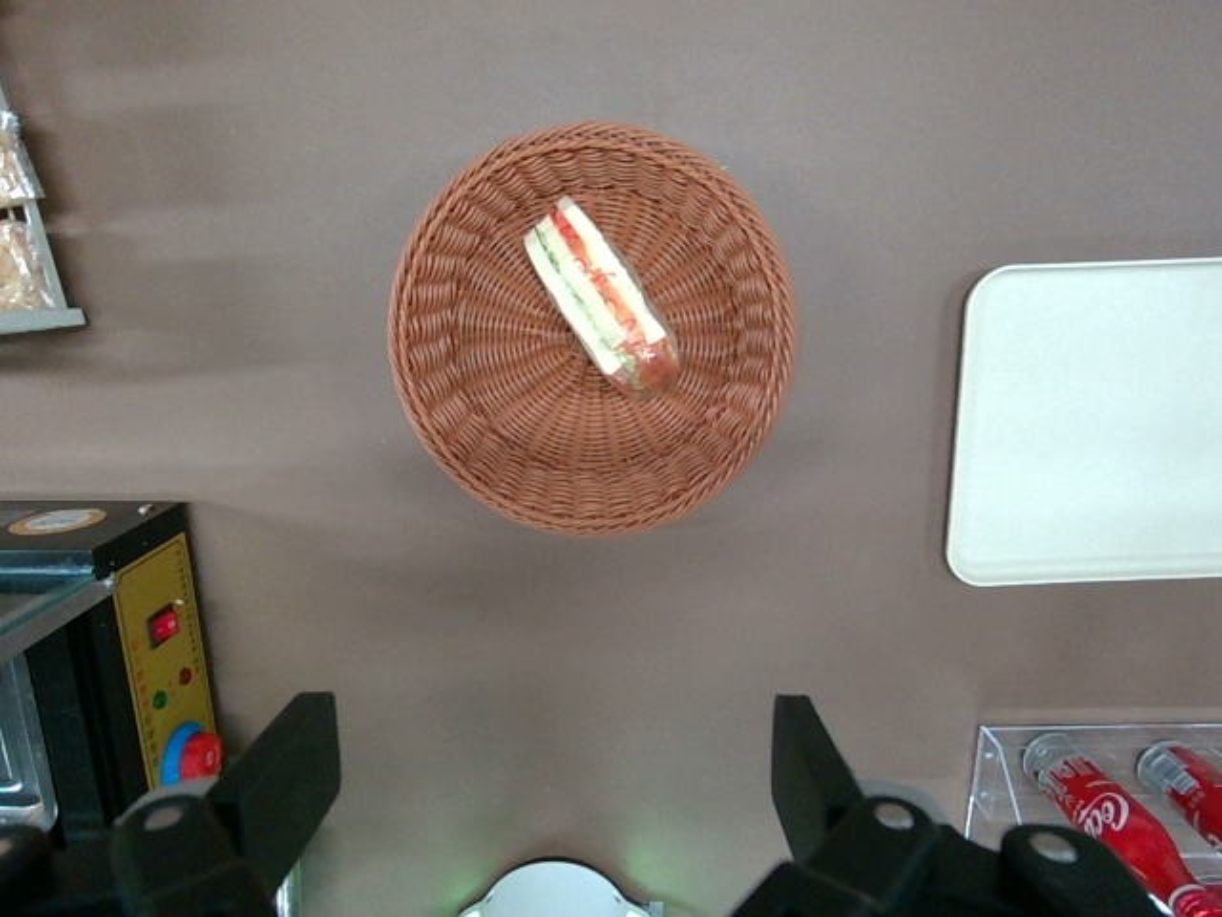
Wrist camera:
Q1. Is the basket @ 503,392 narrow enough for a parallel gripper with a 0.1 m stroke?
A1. No.

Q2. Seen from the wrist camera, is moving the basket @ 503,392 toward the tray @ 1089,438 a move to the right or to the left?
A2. Right.

